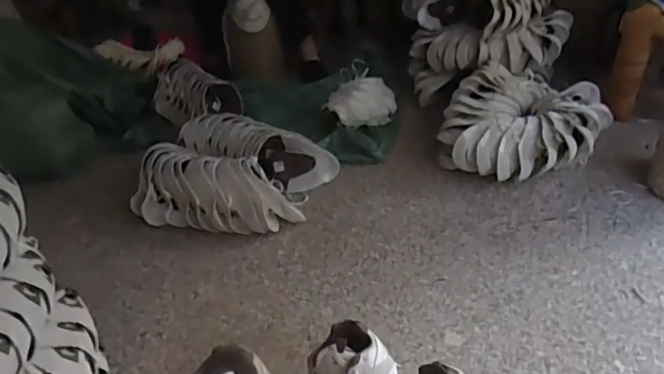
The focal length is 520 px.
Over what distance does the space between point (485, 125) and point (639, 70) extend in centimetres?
56.8

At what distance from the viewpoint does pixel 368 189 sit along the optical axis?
1.435 metres

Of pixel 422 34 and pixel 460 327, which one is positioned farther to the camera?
pixel 422 34

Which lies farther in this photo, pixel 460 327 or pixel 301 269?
pixel 301 269

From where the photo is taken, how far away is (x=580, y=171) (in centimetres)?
142.5

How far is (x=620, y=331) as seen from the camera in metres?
0.992

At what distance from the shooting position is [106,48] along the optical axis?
2146 millimetres

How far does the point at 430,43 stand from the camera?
1795mm

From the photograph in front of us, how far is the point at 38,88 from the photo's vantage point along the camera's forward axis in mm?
1490

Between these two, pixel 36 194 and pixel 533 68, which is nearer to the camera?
pixel 36 194

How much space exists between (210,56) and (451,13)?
917mm

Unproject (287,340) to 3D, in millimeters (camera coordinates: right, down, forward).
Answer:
(-87, 300, 1021)

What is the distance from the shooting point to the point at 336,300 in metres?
1.102

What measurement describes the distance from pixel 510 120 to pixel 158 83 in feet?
3.976

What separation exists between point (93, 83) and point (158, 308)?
3.052 ft

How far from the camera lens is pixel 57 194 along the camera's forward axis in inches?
60.58

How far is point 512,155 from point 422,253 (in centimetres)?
38.2

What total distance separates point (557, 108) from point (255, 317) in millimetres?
975

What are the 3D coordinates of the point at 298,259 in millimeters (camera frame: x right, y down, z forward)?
(-77, 167, 1208)

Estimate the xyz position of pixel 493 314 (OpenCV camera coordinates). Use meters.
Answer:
(0.320, 0.254, 1.043)

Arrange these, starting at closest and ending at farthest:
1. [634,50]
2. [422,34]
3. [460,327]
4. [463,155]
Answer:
[460,327], [463,155], [634,50], [422,34]

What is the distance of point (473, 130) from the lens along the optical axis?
4.610ft

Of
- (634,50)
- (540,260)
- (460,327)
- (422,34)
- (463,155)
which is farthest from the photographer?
(422,34)
